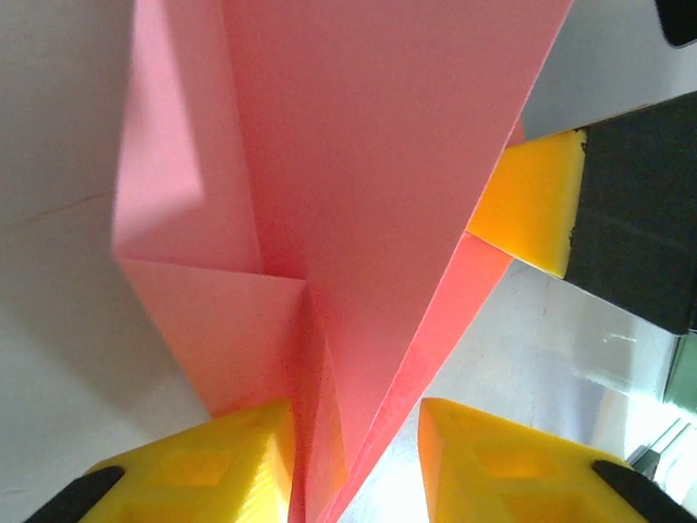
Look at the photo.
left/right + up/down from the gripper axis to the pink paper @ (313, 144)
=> 0.9 centimetres left, 5.6 centimetres up
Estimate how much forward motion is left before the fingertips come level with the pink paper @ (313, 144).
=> 1.6 centimetres
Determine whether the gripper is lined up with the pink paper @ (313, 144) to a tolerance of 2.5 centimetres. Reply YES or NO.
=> NO
